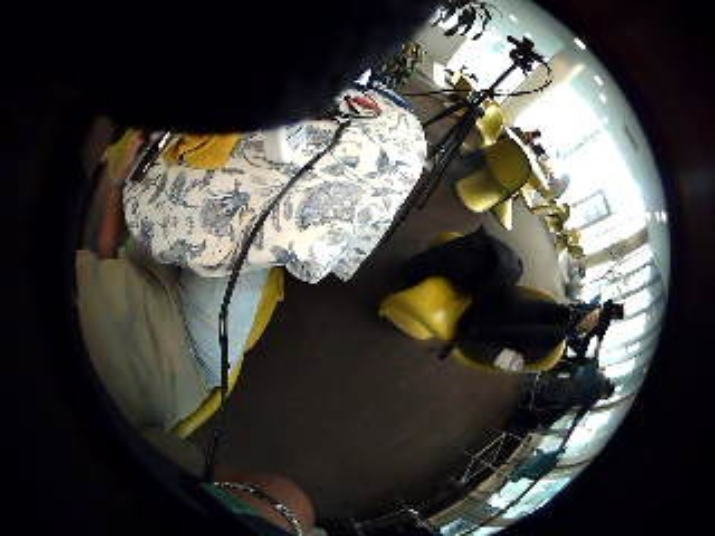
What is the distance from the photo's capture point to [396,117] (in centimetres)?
39.7

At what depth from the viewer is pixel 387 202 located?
0.999ft

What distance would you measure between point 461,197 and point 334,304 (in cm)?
155.6

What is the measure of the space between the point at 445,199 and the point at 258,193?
1.559 metres

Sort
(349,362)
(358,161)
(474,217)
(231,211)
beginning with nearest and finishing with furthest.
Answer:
1. (231,211)
2. (358,161)
3. (349,362)
4. (474,217)

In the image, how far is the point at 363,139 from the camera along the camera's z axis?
1.062 feet

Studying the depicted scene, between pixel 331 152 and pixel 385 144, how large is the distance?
138mm

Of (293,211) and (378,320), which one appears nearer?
(293,211)

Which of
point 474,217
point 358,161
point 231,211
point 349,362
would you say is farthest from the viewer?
point 474,217

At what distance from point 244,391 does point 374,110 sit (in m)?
1.565

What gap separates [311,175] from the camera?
26.6 centimetres

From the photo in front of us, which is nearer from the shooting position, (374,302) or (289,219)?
(289,219)

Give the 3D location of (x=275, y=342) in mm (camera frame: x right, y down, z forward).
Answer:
(-535, 522, 897)

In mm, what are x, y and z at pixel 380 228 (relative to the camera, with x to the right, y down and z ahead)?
(33, -53, 302)

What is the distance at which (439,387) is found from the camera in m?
0.876

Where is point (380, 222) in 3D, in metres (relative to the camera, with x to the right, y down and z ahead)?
(0.032, -0.065, 0.299)

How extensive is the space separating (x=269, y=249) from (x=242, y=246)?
40 millimetres

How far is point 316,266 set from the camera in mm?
255

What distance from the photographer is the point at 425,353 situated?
93.2cm

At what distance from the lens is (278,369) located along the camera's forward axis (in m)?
0.849

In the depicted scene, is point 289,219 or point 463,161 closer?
point 289,219

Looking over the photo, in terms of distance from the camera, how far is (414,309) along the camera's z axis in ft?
2.001

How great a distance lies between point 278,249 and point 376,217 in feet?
0.564
